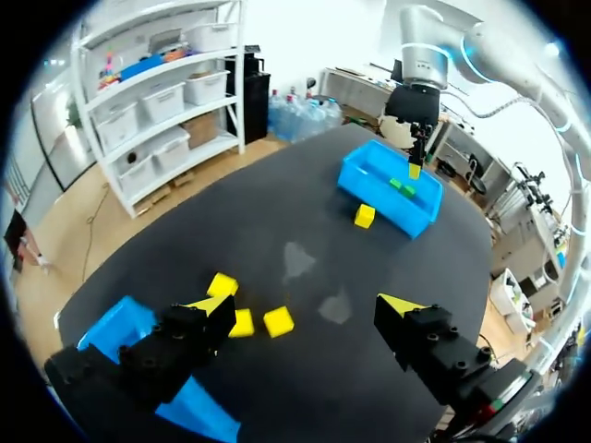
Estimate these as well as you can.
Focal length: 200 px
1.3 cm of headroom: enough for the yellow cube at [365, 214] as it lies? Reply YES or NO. NO.
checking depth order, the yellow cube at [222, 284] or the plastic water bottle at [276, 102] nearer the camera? The yellow cube.
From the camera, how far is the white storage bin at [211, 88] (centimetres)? 98.2 cm.
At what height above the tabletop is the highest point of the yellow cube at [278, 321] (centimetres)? 2.9 cm.
